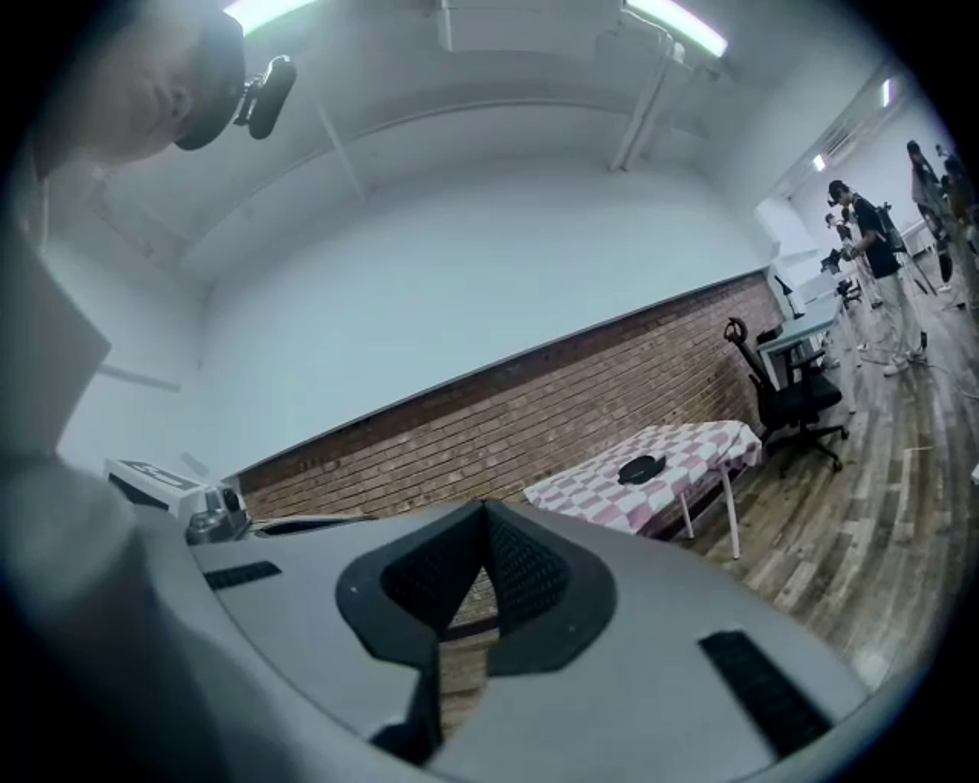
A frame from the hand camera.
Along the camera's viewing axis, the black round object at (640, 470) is 28 inches out.
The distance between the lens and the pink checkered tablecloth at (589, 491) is 32 inches.
